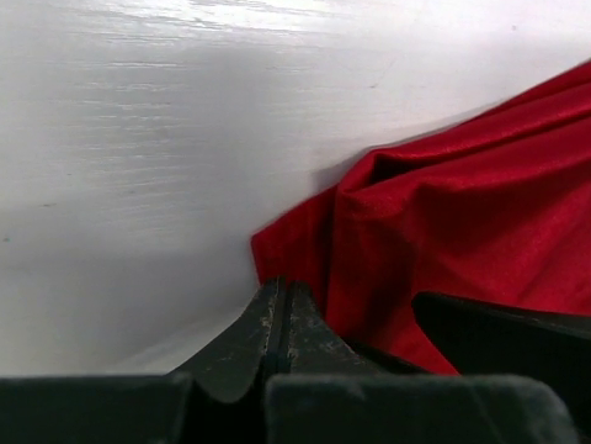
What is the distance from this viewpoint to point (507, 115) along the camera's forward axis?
0.185m

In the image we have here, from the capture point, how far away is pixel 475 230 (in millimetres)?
198

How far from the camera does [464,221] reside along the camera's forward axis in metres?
0.189

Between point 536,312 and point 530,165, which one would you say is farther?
point 530,165

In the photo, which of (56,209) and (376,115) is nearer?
(56,209)

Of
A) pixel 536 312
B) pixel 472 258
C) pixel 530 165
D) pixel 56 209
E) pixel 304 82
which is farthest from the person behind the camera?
pixel 472 258

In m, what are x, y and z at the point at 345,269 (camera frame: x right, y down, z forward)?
(0.017, 0.016, 0.165)

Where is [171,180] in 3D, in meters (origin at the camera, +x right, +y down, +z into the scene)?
(-0.032, -0.011, 0.125)

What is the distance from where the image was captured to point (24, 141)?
0.104 metres

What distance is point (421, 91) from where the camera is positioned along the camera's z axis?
0.162 meters

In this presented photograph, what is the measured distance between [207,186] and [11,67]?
0.052m

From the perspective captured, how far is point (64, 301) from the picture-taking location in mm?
121

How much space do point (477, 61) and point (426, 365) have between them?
0.424 ft

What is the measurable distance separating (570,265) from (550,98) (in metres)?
0.119

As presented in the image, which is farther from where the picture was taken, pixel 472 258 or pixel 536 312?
pixel 472 258

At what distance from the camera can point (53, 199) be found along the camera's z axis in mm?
111

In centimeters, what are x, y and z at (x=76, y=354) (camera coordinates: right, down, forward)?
(-5.8, 3.5, 12.8)

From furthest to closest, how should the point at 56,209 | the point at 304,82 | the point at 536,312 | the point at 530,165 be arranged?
the point at 530,165 > the point at 536,312 > the point at 304,82 > the point at 56,209

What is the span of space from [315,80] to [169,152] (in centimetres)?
4.7

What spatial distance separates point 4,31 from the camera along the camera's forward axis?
9.5cm

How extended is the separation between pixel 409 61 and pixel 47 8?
0.103 m

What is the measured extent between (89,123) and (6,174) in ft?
0.066

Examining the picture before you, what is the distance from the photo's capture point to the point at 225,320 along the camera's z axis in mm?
151
